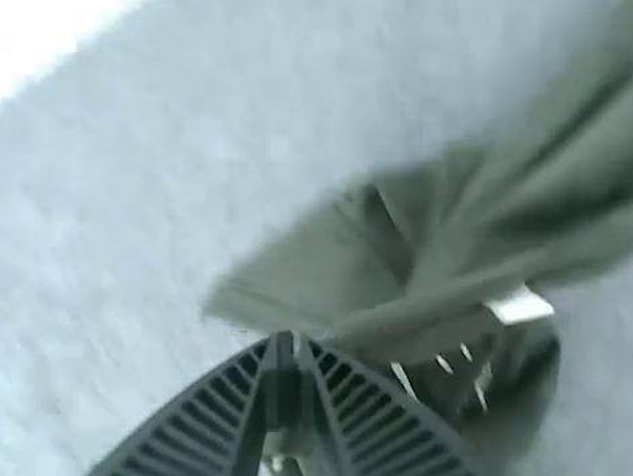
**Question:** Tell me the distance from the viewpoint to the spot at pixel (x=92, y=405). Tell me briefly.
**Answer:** The depth is 14.0 in.

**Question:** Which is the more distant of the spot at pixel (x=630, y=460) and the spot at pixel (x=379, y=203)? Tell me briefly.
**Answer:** It's the spot at pixel (x=379, y=203).

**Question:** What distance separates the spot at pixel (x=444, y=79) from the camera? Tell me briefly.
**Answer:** About 14.6 in.

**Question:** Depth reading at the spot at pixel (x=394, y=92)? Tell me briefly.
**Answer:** Looks like 14.8 in.

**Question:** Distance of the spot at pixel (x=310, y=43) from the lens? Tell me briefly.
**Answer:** Somewhere near 15.6 in.

